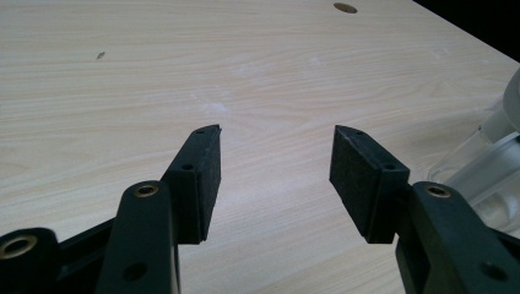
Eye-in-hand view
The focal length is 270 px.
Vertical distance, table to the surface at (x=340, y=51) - 0 mm.
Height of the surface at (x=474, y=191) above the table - 55 mm.
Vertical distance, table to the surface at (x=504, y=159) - 82 mm.
